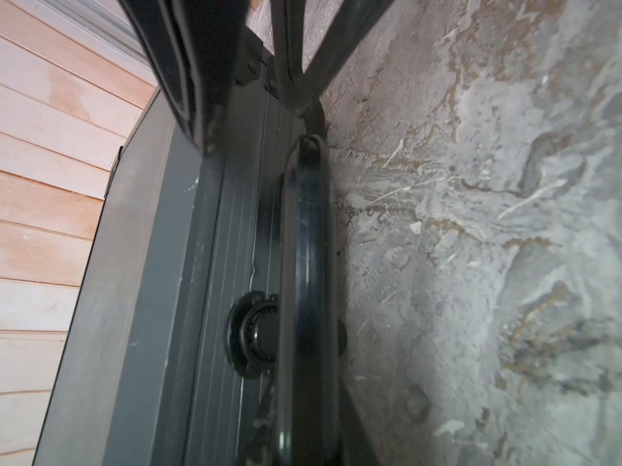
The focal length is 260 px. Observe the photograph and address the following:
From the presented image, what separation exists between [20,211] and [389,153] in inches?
20.22

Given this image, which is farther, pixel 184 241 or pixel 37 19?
pixel 37 19

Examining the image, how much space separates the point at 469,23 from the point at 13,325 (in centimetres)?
57.8

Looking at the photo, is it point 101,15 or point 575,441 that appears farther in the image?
point 101,15

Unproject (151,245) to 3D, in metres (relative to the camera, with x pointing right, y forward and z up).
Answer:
(-0.065, 0.104, -0.005)

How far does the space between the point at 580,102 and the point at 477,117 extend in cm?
3.4

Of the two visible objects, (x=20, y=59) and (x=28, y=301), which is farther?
(x=20, y=59)

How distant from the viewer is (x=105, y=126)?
453mm

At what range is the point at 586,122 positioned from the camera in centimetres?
9.8

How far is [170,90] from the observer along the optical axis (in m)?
0.073

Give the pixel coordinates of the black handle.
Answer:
(303,250)

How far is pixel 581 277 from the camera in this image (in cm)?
8.8

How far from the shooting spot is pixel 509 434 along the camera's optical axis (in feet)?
0.296

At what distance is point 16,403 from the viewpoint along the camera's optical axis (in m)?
0.338

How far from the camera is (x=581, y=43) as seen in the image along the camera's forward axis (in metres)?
0.105

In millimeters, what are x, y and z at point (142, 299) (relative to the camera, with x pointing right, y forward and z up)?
(-64, 97, -24)

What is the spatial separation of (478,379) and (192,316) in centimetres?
11.1

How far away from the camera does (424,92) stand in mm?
147
